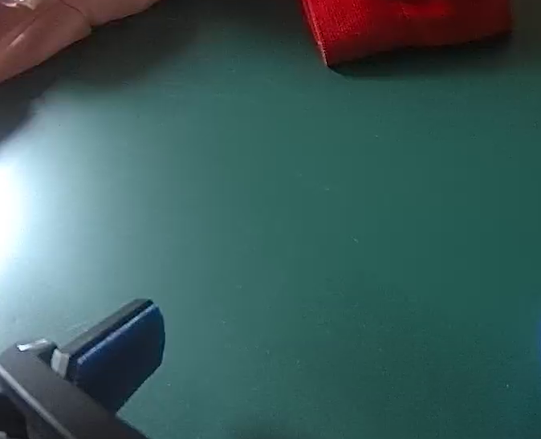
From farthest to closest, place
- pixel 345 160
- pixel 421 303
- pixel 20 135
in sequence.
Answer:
pixel 20 135
pixel 345 160
pixel 421 303

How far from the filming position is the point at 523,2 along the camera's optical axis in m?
0.299

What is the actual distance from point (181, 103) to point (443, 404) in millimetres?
170

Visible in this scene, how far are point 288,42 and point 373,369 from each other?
176 mm

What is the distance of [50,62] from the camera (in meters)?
0.299

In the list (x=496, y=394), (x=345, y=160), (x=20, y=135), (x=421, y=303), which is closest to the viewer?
(x=496, y=394)

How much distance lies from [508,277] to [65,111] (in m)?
0.203

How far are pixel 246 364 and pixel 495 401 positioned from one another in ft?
0.235

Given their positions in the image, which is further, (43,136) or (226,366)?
(43,136)

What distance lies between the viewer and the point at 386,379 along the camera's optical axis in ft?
0.539

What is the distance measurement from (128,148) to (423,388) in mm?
151

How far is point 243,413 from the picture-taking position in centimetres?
16.2

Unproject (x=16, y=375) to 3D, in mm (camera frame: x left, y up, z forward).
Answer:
(39, -24, 84)

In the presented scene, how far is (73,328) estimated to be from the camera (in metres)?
0.186

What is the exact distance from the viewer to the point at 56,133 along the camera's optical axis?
0.255 metres

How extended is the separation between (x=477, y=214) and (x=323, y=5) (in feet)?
0.426

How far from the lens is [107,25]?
1.040 ft

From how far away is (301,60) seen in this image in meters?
0.274

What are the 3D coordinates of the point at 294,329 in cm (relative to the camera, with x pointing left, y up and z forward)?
(-0.7, -3.3, 17.9)

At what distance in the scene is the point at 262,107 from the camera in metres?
0.252

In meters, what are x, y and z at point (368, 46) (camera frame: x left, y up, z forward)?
(-0.043, 0.078, 0.261)

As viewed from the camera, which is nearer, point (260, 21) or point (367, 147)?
point (367, 147)

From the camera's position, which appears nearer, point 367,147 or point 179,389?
point 179,389
